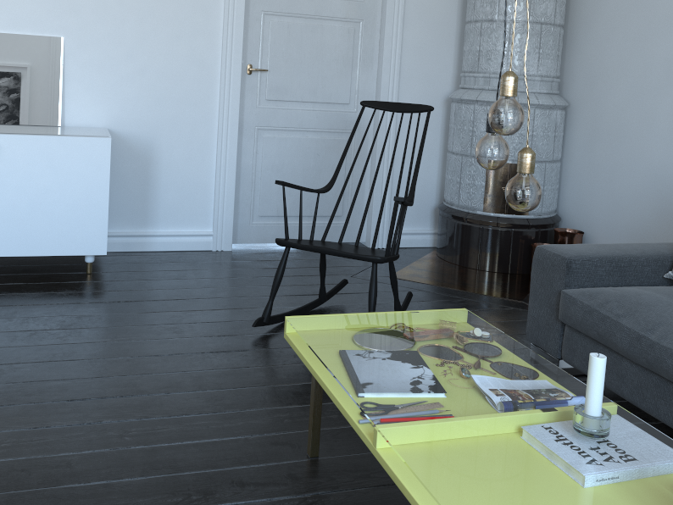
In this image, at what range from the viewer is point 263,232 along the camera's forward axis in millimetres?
4787

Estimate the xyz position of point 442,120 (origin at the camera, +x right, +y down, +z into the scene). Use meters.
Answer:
(0.71, -0.88, 4.96)

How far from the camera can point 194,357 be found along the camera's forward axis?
9.75ft

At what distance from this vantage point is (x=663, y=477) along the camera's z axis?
10415 mm

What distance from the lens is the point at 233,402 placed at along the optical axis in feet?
8.56

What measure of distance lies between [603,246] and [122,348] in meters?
1.98

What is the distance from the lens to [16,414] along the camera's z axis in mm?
2414

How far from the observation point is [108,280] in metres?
3.88

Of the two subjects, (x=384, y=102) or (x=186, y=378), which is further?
(x=384, y=102)

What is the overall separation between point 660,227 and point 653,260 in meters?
1.07

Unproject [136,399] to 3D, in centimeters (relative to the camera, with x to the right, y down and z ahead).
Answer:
(-67, 48, 258)

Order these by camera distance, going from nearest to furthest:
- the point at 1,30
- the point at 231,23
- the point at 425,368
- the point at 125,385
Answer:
1. the point at 125,385
2. the point at 1,30
3. the point at 231,23
4. the point at 425,368

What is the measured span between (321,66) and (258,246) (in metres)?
1.22

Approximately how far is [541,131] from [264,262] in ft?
5.97

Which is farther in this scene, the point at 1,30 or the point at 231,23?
the point at 231,23

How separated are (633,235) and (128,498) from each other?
124 inches

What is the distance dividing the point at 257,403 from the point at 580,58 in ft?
10.2

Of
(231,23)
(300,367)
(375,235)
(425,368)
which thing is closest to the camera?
(300,367)

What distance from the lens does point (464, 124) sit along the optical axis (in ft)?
14.9

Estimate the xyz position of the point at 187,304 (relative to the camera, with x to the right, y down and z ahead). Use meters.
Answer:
(-0.70, 0.24, 3.59)

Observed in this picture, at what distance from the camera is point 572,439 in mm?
10523

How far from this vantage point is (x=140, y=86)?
426cm

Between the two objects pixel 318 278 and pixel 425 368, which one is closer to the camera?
pixel 318 278
